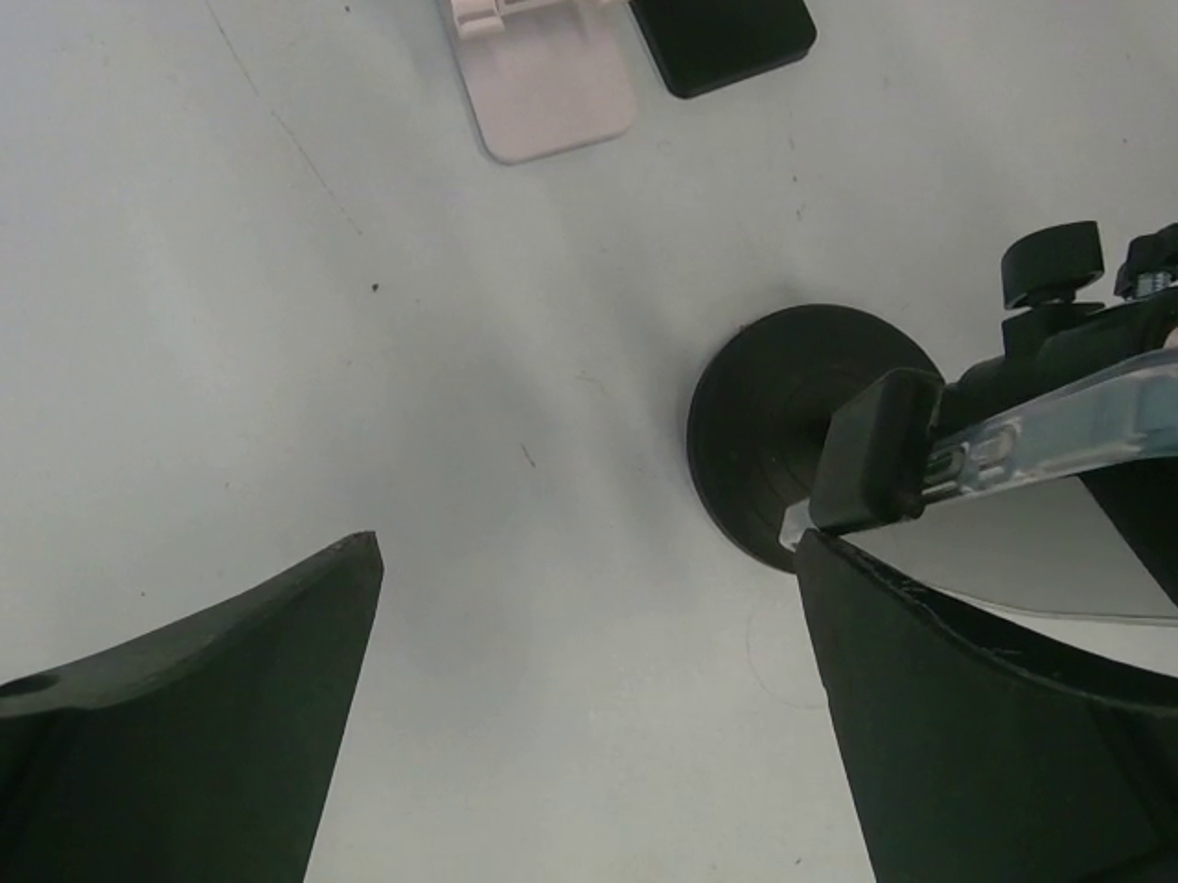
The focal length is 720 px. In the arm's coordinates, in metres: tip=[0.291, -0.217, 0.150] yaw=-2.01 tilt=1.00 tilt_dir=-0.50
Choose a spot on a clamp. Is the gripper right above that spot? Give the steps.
Clamp: at (878, 451)
Spot straight below the gripper: (558, 530)
Offset right in the image ≈ 0.049 m
Offset up in the image ≈ 0.014 m
Image right, in the arm's axes = (cos(yaw), sin(yaw)) = (cos(-2.01), sin(-2.01)) = (-0.425, -0.905)
Image up, in the arm's axes = (-sin(yaw), cos(yaw)) = (0.905, -0.425)
Move = offset right · image right + offset up · image up = 0.049 · (-0.425, -0.905) + 0.014 · (0.905, -0.425) = (-0.008, -0.050) m
Target = tip + move = (0.291, -0.217) + (-0.008, -0.050) = (0.283, -0.267) m
Distance to move = √((-0.008)² + (-0.050)²) = 0.051 m
Lined up (within 0.02 m)? 0.051 ≥ 0.02, so no
